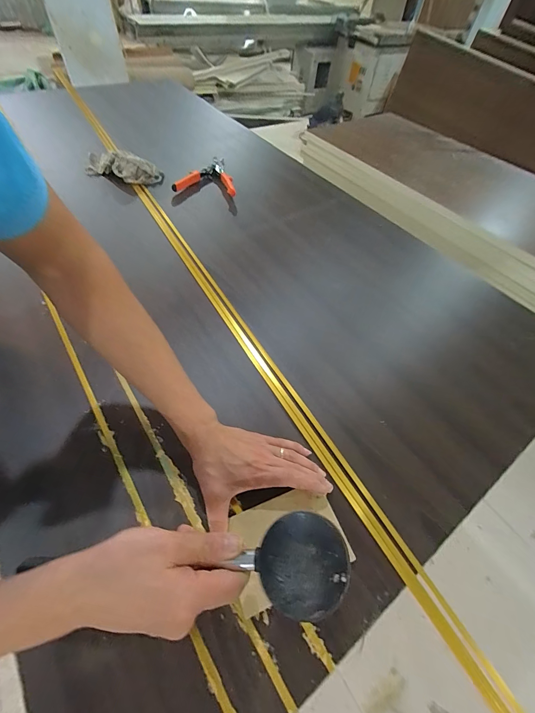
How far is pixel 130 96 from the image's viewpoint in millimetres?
1213

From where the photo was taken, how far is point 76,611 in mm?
220

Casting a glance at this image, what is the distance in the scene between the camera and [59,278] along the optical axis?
31.5cm

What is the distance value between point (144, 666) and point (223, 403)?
0.976 feet

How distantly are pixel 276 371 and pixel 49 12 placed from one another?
268.8cm

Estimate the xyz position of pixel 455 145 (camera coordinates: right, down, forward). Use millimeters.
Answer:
(1156, -1299, 1861)

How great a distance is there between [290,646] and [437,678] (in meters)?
1.033

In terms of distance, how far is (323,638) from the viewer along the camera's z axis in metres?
0.322

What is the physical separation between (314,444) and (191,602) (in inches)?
10.22

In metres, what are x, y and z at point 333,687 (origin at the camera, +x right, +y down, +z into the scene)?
(0.195, 0.981, 0.898)

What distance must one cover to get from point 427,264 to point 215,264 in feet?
1.657

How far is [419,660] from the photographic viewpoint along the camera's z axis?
948mm

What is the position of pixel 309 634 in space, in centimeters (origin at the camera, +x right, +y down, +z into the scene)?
(4.5, 29.6, 32.3)

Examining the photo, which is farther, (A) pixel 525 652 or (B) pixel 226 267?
(A) pixel 525 652

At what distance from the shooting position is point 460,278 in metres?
0.691

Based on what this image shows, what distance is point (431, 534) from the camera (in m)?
0.389

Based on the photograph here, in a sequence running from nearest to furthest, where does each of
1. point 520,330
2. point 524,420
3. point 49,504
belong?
1. point 49,504
2. point 524,420
3. point 520,330

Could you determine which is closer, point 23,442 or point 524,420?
point 23,442

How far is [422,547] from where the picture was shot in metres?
0.380

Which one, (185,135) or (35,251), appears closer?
(35,251)

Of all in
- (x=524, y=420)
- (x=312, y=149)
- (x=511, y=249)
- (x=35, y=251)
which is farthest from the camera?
(x=312, y=149)

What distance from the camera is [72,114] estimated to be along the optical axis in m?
1.059

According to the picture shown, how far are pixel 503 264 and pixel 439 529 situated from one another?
145.0cm
